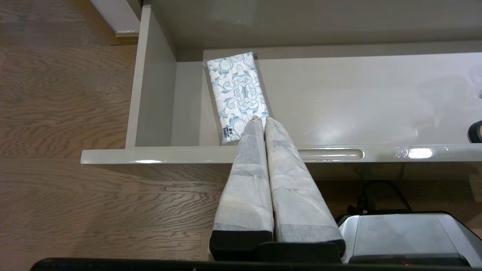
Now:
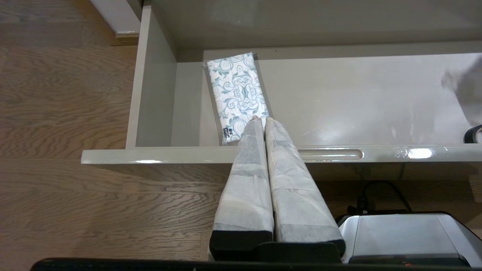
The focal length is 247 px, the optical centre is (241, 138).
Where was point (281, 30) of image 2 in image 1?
[281, 30]
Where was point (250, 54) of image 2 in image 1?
[250, 53]
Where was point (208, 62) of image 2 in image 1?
[208, 62]
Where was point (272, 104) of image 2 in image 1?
[272, 104]
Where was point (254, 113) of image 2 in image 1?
[254, 113]
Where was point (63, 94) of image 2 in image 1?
[63, 93]
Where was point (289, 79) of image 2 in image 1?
[289, 78]
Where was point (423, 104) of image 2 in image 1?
[424, 104]
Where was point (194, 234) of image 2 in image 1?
[194, 234]
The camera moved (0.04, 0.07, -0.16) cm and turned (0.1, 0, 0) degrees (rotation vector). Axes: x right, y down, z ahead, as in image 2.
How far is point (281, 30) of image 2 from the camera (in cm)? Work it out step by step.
In image 1: (281, 30)
Lens distortion: small
Corrected for the turn = (281, 30) rotated by (-0.1, 0, 0) degrees = (281, 31)
Parallax in y = 31 − 30 = 1 px, too small to triangulate
Depth by eye ≈ 50.9 cm
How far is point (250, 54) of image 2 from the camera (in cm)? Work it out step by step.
In image 1: (250, 53)
Lens distortion: small
Corrected for the turn = (250, 53) rotated by (-0.1, 0, 0) degrees = (250, 53)
Parallax in y = 53 − 54 = -1 px, too small to triangulate
Depth by eye ≈ 53.1 cm
